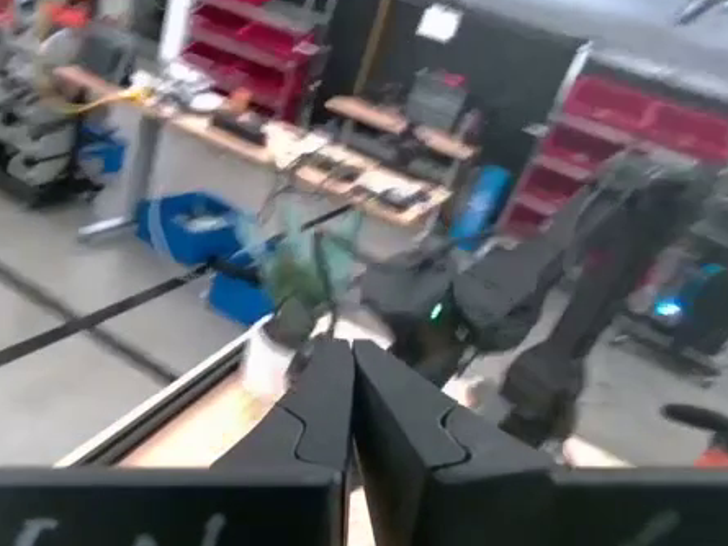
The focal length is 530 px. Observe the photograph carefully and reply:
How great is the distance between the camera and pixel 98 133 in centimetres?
320.0

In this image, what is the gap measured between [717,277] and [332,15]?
3715 mm

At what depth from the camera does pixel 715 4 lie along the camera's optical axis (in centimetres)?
400.3

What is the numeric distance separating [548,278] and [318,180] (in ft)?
5.391

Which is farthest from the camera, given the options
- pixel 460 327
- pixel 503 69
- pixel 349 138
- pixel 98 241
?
pixel 349 138

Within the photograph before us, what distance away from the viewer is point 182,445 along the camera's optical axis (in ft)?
1.800

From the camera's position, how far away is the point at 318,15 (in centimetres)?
484.0

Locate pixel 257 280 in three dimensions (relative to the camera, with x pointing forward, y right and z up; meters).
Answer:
(2.404, -0.495, -0.034)

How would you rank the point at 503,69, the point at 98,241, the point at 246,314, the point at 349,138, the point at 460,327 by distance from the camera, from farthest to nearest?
the point at 349,138 → the point at 503,69 → the point at 98,241 → the point at 246,314 → the point at 460,327

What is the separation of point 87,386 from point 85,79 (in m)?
1.490

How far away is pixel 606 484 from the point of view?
3.7 cm

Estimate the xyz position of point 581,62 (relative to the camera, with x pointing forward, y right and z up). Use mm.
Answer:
(4110, 1597, 1561)

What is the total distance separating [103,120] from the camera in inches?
122.72

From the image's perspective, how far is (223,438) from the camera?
0.580 m

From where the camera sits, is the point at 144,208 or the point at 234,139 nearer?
the point at 234,139

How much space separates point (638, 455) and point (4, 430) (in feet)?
8.590

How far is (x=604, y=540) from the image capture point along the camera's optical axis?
3.8 cm

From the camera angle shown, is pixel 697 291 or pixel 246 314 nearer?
pixel 246 314

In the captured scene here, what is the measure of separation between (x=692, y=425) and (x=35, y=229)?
3.129 meters

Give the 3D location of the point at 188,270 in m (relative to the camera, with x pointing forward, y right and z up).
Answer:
(2.692, -0.921, 0.013)

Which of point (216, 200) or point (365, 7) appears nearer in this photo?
point (216, 200)

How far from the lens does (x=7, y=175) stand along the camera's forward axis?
267.6cm

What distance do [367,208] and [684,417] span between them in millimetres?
1594
